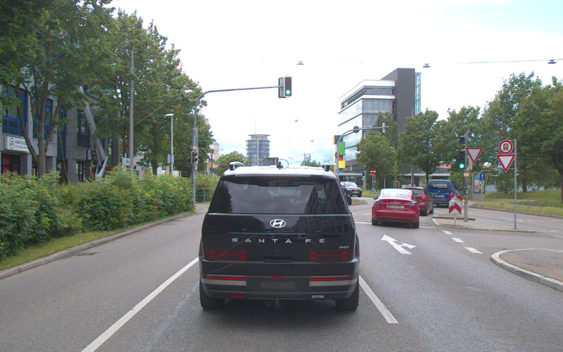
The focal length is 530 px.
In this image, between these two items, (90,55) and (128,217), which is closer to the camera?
(128,217)

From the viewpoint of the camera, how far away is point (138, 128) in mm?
43459

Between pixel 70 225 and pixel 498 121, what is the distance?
5999 centimetres

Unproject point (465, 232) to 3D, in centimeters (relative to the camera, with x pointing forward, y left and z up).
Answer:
(1933, -672, -197)

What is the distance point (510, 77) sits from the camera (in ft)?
207

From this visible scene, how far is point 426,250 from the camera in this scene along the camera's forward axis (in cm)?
1258

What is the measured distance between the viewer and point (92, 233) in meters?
15.0

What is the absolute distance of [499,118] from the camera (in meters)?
61.0

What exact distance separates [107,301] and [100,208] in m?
9.00

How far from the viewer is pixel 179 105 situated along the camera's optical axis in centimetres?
4963

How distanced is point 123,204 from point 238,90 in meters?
11.9

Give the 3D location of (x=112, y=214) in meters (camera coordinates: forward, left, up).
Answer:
(16.22, 5.08, -1.10)

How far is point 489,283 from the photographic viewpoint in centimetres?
842

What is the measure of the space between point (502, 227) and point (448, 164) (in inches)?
1848

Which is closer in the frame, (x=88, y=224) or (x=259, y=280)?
(x=259, y=280)

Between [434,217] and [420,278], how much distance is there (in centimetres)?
1825

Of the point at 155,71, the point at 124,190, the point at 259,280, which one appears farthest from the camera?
the point at 155,71

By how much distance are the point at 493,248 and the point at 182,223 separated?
11377 millimetres

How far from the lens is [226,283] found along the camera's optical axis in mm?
5378

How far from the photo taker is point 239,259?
5.43 metres

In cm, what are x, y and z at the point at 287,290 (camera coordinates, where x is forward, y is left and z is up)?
(554, -6, -113)

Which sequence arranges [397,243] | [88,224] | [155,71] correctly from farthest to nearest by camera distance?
[155,71], [88,224], [397,243]

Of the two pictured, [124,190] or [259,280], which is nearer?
[259,280]
